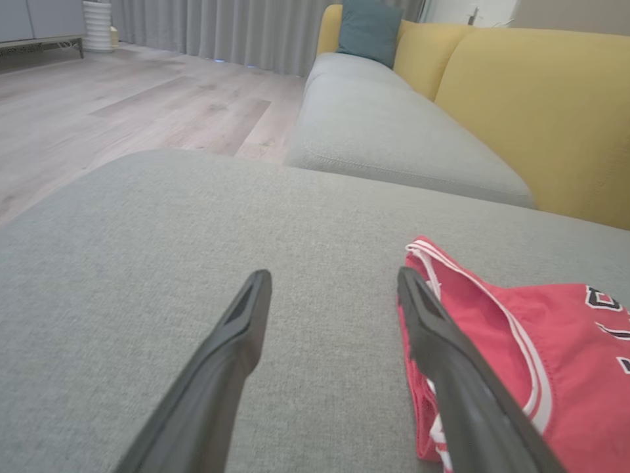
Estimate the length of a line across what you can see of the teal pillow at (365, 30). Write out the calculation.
Real size ≈ 43.1 cm
Edges: (341, 26), (396, 36)
Size in the image = sqrt((396 - 341)^2 + (36 - 26)^2) = 56 px
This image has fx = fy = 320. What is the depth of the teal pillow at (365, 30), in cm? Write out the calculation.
Depth = focal length * real size / size in the image = 320 * 43.1 / 56 = 246.3 cm
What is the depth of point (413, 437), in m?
0.185
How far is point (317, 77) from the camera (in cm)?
150.5
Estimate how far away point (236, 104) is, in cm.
205.4
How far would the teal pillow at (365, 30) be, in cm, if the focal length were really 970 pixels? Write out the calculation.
Depth = focal length * real size / size in the image = 970 * 43.1 / 56 = 746.6 cm
